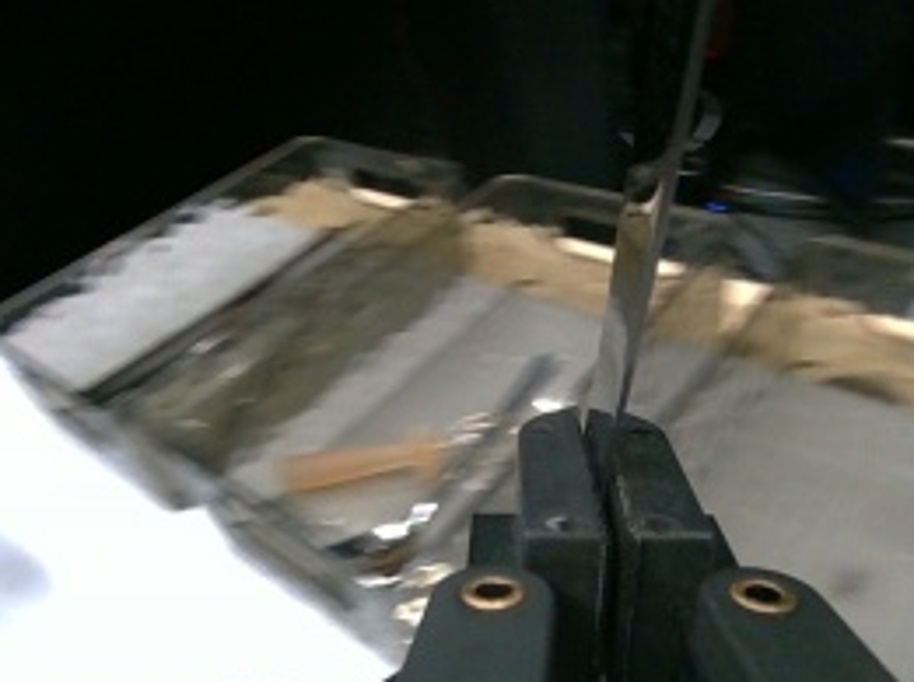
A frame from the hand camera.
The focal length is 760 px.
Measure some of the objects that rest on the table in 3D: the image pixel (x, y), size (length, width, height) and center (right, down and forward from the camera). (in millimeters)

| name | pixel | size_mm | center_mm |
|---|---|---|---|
| brown wooden stick | [320, 470] | [82, 24, 15] | [-50, 62, 396] |

